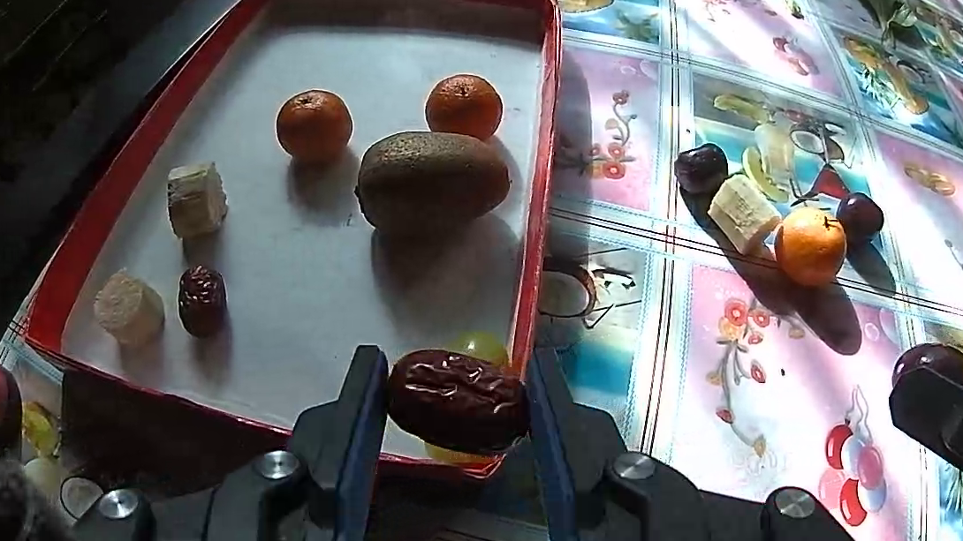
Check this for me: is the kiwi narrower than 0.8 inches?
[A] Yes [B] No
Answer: B
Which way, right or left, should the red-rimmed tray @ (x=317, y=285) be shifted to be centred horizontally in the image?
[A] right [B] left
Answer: A
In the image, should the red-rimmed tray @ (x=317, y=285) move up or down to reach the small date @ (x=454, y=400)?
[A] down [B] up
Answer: A
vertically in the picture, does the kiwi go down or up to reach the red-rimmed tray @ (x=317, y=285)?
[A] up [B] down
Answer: B
